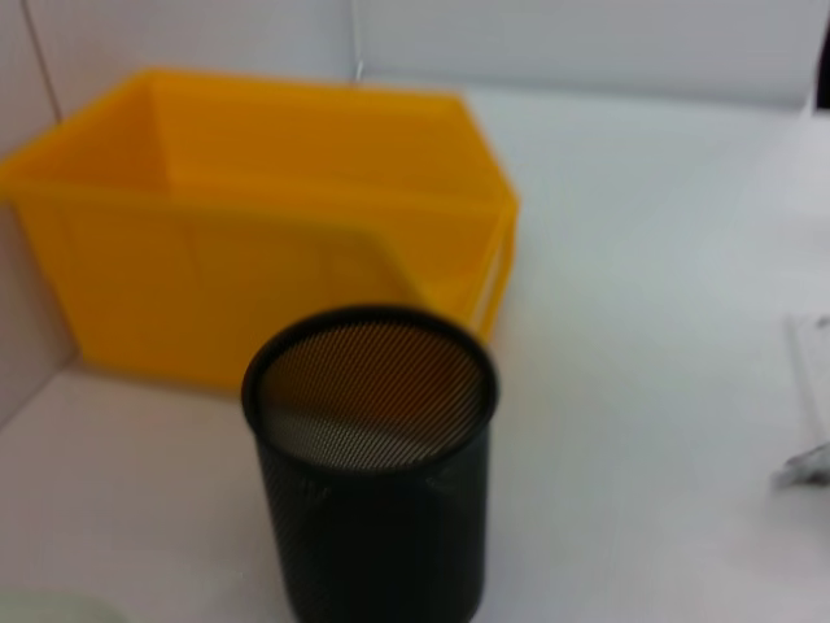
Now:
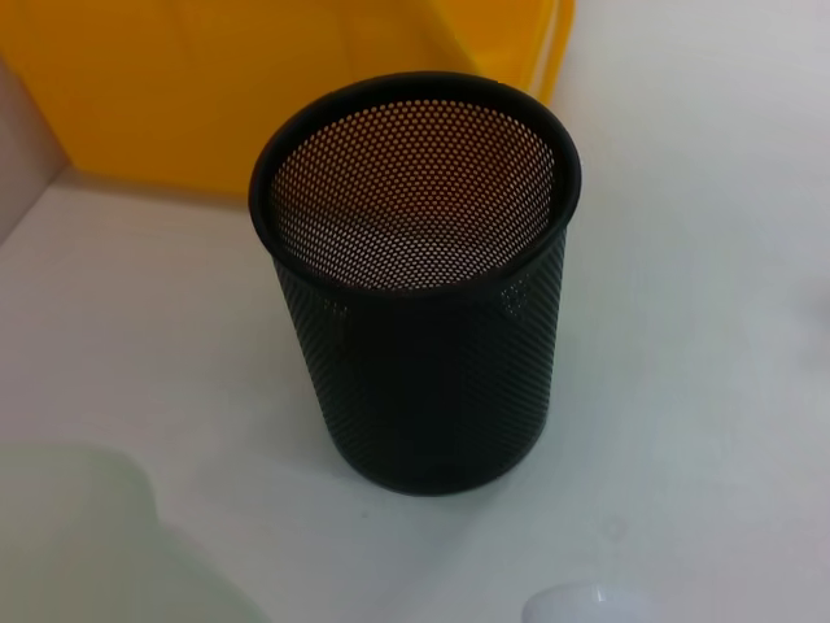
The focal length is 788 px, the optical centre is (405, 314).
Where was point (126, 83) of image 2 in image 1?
[146, 294]
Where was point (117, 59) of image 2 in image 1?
[142, 275]
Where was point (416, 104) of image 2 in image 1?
[378, 327]
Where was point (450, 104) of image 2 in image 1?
[404, 329]
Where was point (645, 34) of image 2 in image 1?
[574, 276]
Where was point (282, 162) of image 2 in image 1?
[271, 364]
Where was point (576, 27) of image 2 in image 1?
[518, 267]
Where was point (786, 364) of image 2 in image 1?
[683, 557]
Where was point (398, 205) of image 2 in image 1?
[362, 403]
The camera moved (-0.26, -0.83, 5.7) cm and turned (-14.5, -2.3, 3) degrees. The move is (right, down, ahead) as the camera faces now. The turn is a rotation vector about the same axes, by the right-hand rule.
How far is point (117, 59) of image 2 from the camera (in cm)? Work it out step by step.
Match in image 1: (142, 275)
Lens distortion: small
Without the rotation = (142, 275) rotated by (14.5, 2.3, -3) degrees = (159, 84)
Shift in x = 159 − 117 = 42 px
Pixels from centre = 159 − 405 = -246 px
Depth = (focal length × move right − pixels from centre × move ahead) / shift = (788 × (-0.26) − (-246) × 5.7) / 42 = (-204.88 − (-1402.2)) / 42 = 1197.32 / 42 = 28.5 cm
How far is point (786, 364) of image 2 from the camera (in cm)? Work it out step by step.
Match in image 1: (683, 557)
Lens distortion: small
Without the rotation = (683, 557) rotated by (14.5, 2.3, -3) degrees = (714, 337)
Shift in x = 714 − 786 = -72 px
Pixels from centre = 714 − 405 = 309 px
Depth = (focal length × move right − pixels from centre × move ahead) / shift = (788 × (-0.26) − 309 × 5.7) / (-72) = (-204.88 − 1761.3) / (-72) = -1966.18 / (-72) = 27.3 cm
